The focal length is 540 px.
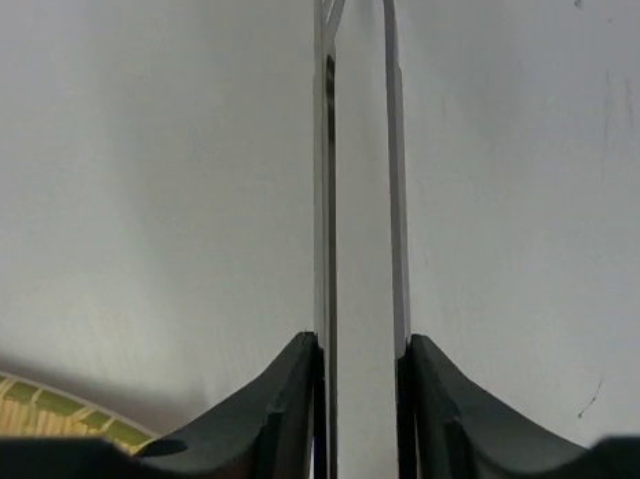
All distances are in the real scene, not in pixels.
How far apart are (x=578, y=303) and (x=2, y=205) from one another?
0.262m

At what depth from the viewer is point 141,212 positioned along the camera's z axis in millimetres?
239

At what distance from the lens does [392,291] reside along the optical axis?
246mm

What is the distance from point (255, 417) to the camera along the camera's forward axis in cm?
8.8

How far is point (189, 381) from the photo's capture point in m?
0.248

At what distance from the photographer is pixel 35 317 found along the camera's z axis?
242 millimetres

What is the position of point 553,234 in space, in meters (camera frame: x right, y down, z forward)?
(0.111, -0.002, 0.247)

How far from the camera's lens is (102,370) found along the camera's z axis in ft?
0.807

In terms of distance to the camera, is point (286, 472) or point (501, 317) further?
point (501, 317)

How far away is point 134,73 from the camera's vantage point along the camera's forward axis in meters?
0.233

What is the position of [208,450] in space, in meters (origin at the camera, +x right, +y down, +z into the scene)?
(-0.015, 0.028, 0.071)

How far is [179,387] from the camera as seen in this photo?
24.8cm

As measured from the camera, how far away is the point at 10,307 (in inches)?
9.50

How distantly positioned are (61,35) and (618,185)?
251 mm

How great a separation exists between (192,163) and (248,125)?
0.094ft

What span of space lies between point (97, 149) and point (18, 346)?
0.305ft

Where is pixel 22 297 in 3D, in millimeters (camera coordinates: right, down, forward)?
(-127, 26, 241)

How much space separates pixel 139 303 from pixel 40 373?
54 millimetres

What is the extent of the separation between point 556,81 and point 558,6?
3.2 centimetres

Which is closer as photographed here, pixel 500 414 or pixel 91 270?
pixel 500 414
